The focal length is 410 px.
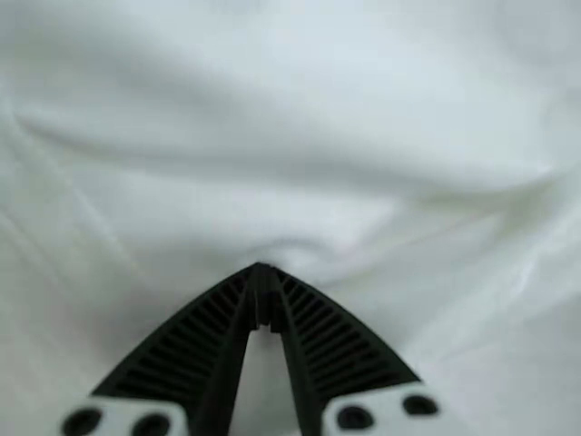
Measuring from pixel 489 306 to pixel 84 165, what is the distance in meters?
0.164

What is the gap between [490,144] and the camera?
150mm

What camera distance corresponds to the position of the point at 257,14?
0.125 metres

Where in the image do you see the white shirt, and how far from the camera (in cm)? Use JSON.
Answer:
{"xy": [300, 137], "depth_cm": 14.2}

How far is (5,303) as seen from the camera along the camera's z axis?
0.470 feet

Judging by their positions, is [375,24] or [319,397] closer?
[319,397]

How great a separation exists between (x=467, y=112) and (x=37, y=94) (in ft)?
0.486

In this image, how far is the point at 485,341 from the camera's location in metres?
0.172

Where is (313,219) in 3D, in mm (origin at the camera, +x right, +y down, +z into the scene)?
(9, 0, 152)

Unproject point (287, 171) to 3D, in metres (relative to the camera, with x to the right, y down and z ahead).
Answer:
(-0.001, -0.017, 0.147)

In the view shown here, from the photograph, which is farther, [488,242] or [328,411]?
[488,242]

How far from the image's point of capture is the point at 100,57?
13.3 centimetres

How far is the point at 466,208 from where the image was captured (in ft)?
0.518

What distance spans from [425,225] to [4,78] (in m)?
0.157

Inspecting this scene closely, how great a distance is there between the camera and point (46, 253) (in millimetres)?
144

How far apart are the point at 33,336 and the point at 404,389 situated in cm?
13.1

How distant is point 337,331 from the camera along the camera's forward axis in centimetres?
11.0

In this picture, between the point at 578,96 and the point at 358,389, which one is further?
the point at 578,96
